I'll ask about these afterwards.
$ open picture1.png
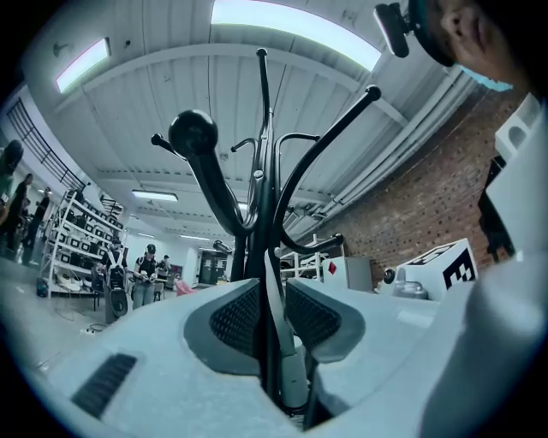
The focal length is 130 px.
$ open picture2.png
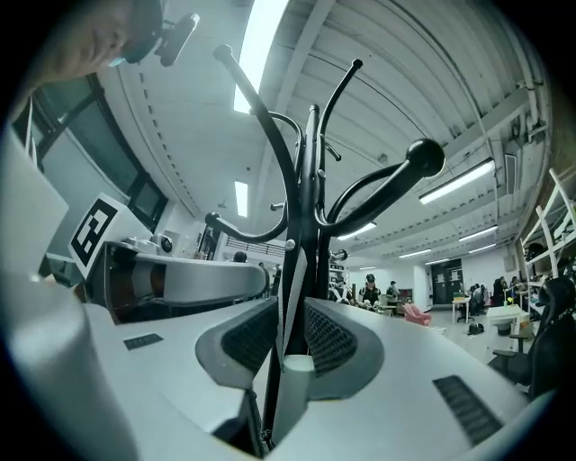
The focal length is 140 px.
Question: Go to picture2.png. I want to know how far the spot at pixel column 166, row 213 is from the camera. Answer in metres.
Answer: I'd say 2.58 metres.

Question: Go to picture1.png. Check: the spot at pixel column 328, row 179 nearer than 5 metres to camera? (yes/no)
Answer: yes

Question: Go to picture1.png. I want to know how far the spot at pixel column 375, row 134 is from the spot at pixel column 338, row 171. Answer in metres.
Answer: Roughly 0.85 metres in a straight line.

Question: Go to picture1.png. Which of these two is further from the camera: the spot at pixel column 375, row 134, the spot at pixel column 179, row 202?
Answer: The spot at pixel column 179, row 202 is further.

